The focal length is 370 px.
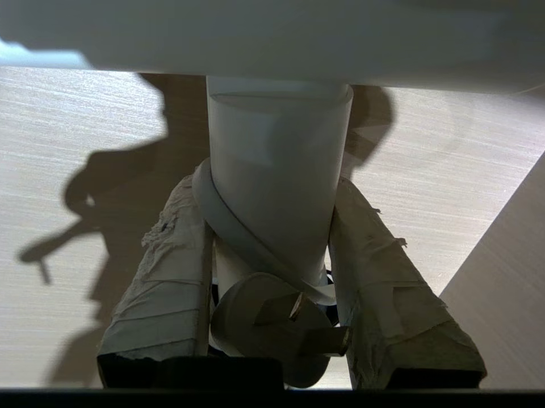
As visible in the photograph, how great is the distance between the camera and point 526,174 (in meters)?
0.18

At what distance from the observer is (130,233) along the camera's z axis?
6.02 inches

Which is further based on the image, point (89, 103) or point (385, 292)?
point (89, 103)

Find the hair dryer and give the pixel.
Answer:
(280, 186)

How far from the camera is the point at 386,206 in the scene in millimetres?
173

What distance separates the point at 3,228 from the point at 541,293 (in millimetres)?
219

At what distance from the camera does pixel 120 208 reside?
0.14 meters

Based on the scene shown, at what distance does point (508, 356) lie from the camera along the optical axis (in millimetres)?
172

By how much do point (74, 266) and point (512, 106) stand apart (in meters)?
0.20

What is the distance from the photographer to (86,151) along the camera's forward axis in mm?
128

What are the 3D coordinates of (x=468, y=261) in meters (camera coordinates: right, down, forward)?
(0.097, 0.029, 0.193)

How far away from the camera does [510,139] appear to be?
0.547ft

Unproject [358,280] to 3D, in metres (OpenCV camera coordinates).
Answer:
(0.020, 0.019, 0.091)

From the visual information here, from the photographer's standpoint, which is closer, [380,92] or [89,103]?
[89,103]

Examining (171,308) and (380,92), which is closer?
(171,308)

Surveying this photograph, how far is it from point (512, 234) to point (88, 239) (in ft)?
0.61

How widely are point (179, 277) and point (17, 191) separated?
88 millimetres

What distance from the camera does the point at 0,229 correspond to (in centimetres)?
13.3

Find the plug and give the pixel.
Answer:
[280, 323]
